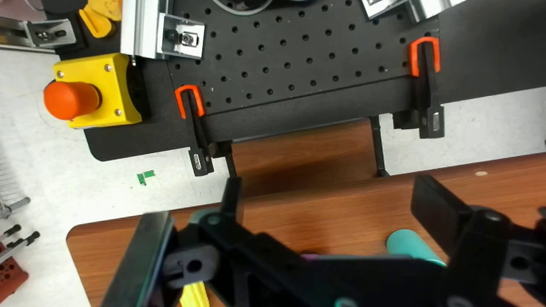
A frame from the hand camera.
What's the distance to the spot at x=356, y=167 from the camera position? Answer in a sentence. Measured from the camera, the spot at x=356, y=167 is 915 millimeters away.
Find the distance between the spot at x=464, y=45 and the camera. Answer in a sentence. Looking through the camera, the spot at x=464, y=45 is about 341 millimeters away.
Camera-to-spot at x=159, y=146 range? Tell me briefly. The camera depth at the spot at x=159, y=146 is 423 millimeters.
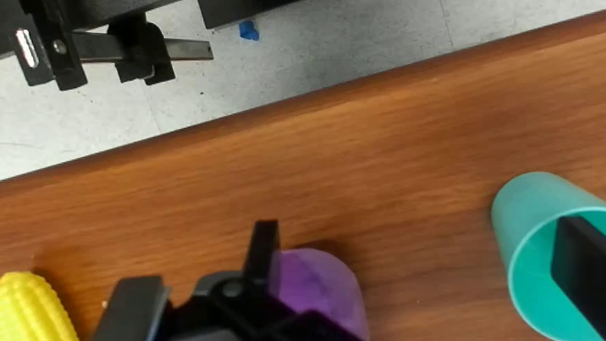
What's the distance to the spot at x=31, y=210 from the camera position? Answer in a sentence. Measured from the camera, the spot at x=31, y=210 is 282 millimeters away.
Find the distance between the spot at x=63, y=116 and the camera. Answer in a sentence. Looking through the camera, the spot at x=63, y=116 is about 1166 millimeters away.
Camera-to-spot at x=537, y=157 range? Tell me briefly. The camera depth at the spot at x=537, y=157 is 227 millimeters.
